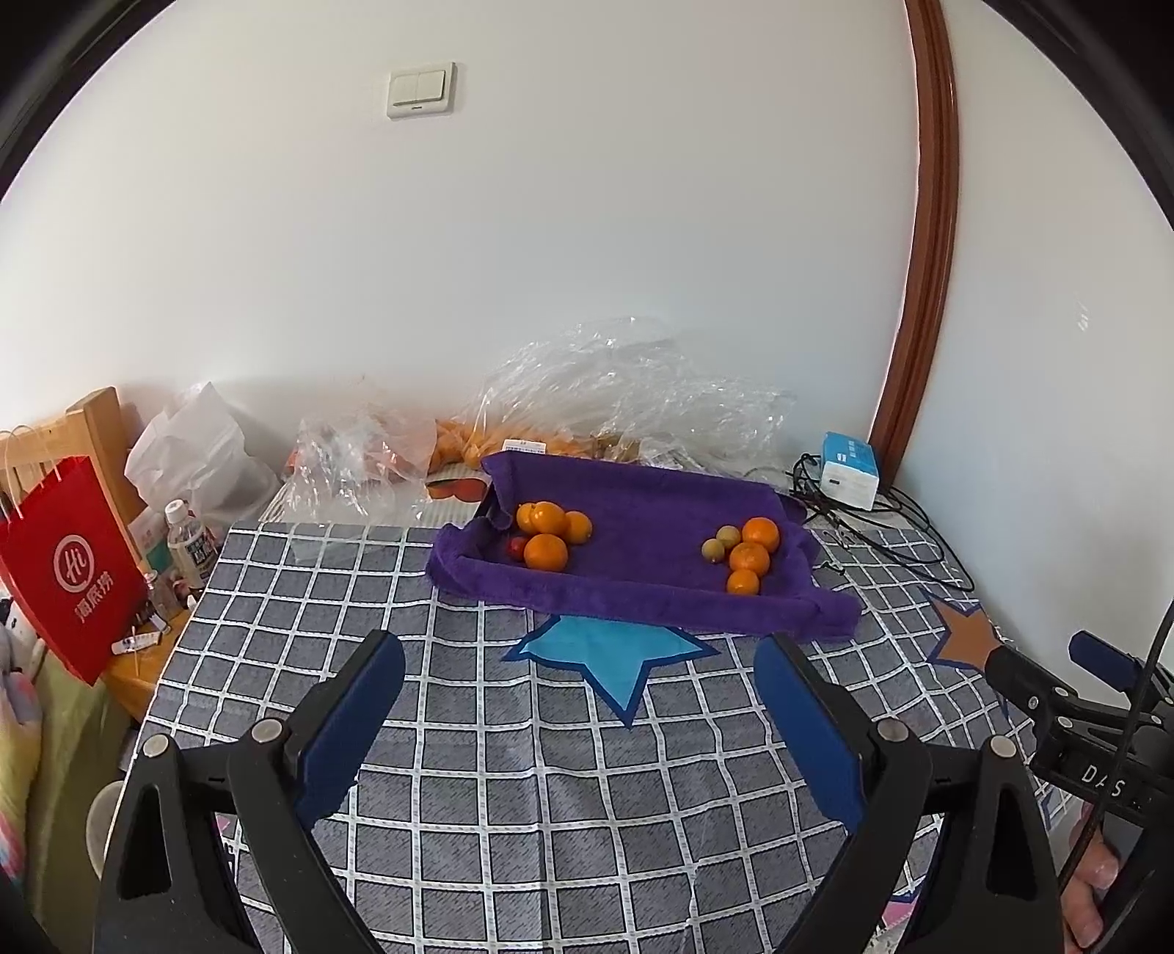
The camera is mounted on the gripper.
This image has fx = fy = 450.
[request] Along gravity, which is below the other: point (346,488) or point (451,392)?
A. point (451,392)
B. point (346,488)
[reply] B
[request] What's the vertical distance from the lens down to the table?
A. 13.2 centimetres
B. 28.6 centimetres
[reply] B
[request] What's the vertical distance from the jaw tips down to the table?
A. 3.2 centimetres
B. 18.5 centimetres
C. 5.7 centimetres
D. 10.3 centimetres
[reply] B
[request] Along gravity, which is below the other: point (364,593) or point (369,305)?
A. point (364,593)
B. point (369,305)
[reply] A
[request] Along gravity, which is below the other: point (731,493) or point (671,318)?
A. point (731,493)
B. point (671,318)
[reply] A
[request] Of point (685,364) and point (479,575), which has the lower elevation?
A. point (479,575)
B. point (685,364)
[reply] A
